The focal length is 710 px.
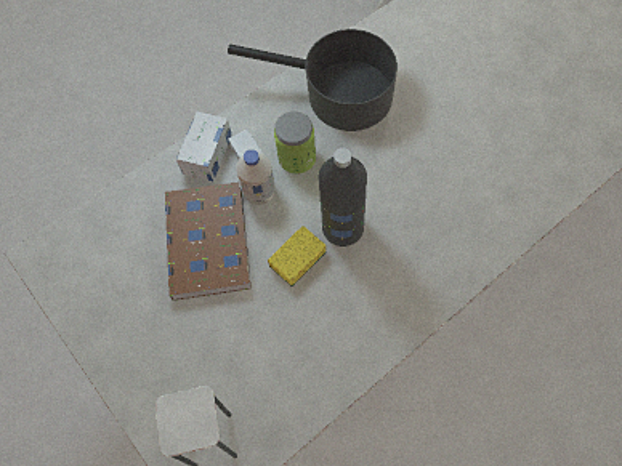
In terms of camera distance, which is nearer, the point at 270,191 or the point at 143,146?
the point at 270,191

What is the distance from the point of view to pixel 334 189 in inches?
49.08

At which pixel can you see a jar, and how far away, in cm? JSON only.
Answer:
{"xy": [295, 141], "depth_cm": 141.6}

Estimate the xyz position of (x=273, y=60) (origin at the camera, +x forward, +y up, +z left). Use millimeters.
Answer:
(1510, 373, 82)

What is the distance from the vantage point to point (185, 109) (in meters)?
2.524

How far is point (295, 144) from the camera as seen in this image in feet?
4.668

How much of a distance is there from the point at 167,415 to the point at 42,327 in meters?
1.266

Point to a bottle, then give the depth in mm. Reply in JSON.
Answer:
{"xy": [255, 176], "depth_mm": 1411}

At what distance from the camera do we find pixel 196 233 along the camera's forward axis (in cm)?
145.9

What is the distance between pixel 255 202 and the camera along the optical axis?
1505mm

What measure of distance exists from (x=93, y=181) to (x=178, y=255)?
43.69 inches

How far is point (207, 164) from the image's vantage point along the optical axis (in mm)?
1478

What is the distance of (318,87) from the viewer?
1.618m

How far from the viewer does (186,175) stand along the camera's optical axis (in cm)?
154.8

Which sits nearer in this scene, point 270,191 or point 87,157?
point 270,191

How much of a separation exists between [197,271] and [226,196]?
0.170 m

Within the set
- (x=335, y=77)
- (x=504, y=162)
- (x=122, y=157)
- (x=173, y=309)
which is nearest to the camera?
(x=173, y=309)

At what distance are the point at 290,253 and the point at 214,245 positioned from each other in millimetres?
156

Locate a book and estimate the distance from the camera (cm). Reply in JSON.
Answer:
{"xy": [205, 241], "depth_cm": 145.1}

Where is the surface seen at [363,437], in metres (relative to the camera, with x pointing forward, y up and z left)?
(2.070, -0.584, -0.150)
